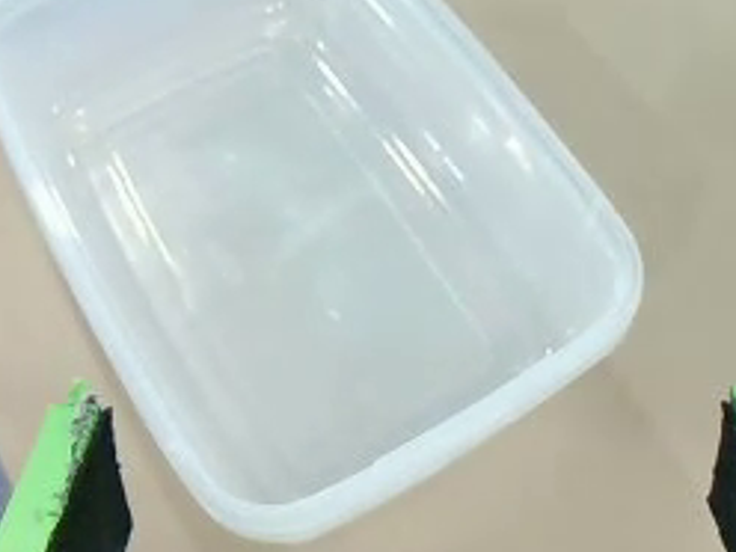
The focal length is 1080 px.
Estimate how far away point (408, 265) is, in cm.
56.1
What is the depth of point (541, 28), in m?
0.66
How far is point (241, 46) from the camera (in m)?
0.63
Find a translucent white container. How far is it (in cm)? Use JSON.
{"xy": [336, 253], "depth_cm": 56.4}
